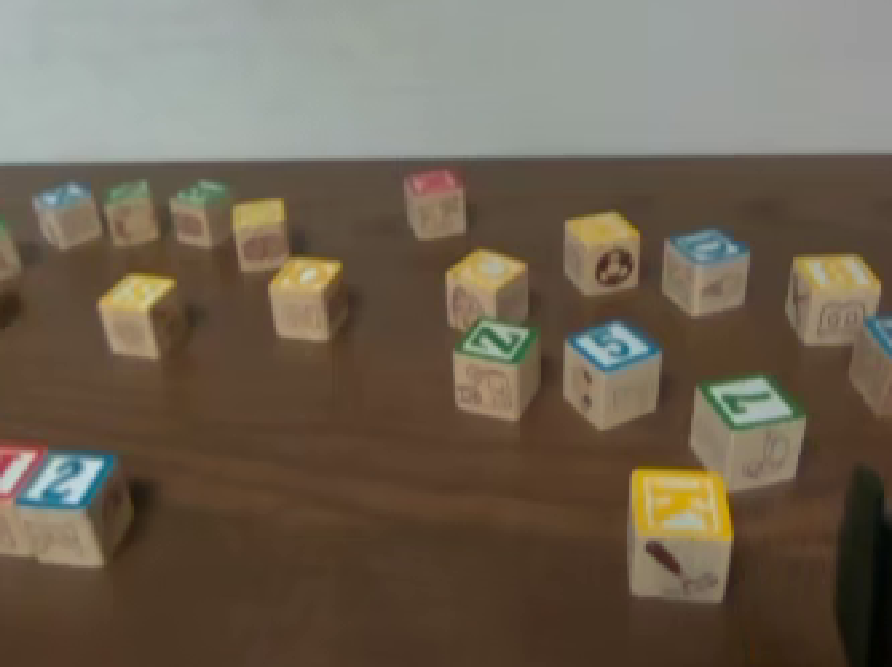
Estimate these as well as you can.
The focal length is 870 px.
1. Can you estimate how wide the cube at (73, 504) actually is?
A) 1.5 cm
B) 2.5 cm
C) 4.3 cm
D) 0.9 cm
C) 4.3 cm
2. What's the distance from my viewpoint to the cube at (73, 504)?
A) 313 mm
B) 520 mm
A) 313 mm
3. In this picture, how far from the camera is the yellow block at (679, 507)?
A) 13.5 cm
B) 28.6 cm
B) 28.6 cm
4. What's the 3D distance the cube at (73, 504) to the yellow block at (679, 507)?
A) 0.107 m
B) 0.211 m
B) 0.211 m
